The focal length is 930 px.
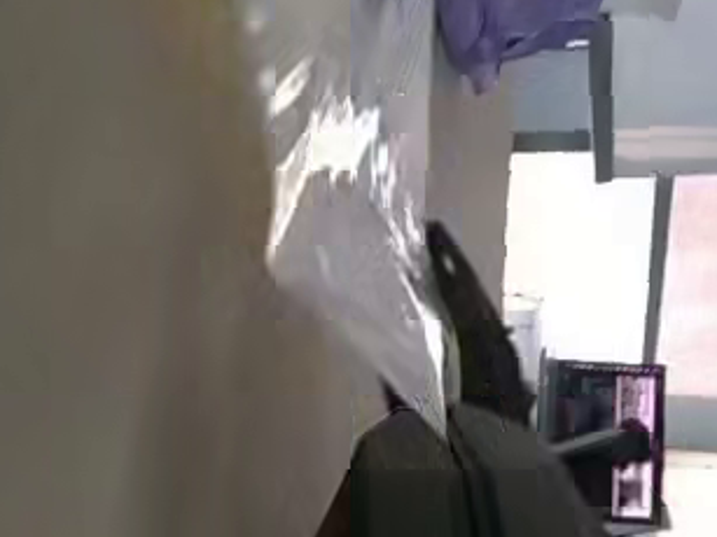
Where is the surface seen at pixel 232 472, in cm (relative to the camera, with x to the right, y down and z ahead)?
(-3.3, 5.3, 23.4)

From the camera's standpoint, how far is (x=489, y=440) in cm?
8.0

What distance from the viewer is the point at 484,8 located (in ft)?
1.636

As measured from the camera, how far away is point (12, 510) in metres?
0.151

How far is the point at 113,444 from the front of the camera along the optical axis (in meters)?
0.183

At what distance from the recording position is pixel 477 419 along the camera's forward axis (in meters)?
0.088

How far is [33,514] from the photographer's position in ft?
0.512

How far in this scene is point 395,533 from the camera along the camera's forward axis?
68mm

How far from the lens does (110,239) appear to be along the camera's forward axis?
0.179 metres

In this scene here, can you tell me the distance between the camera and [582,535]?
2.67 inches

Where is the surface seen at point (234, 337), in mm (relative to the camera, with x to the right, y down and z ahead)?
(-32, 18, 235)
